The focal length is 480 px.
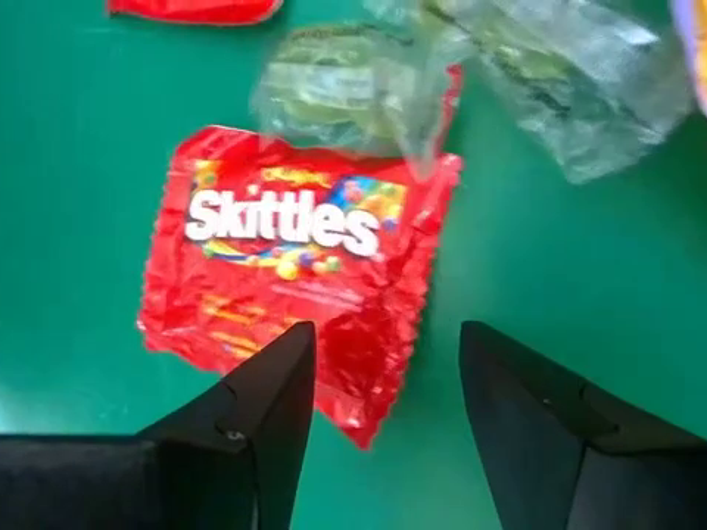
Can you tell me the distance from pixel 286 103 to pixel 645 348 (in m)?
0.105

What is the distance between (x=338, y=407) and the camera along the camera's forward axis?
0.121 metres

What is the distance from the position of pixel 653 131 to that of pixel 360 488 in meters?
0.107

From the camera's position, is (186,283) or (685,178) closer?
(685,178)

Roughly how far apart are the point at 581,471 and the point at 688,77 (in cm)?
7.9

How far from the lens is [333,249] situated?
0.119m

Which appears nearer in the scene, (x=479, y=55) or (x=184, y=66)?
(x=479, y=55)

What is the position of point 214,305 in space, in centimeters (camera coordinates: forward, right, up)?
(12.9, -3.8, -1.1)

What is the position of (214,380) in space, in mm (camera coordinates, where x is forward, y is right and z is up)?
(142, -42, -35)

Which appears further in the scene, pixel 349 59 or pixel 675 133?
pixel 349 59

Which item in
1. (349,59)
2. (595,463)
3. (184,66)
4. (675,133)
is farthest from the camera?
(184,66)

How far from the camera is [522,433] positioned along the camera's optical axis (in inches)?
3.28

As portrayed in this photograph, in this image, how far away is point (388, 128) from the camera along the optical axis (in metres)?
0.119

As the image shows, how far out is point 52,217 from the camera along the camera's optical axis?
171mm

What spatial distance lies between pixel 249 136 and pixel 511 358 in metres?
0.090

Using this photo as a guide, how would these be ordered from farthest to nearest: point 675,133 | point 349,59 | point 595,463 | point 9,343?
point 9,343, point 349,59, point 675,133, point 595,463

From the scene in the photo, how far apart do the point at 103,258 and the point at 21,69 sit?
0.291 feet

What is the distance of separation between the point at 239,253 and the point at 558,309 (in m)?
0.080

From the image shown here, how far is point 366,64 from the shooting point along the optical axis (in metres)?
0.123

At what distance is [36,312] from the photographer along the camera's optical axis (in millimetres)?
171

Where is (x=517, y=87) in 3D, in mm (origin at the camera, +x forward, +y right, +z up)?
(111, 38, 41)

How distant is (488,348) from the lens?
0.315ft

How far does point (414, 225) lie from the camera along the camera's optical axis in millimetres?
116
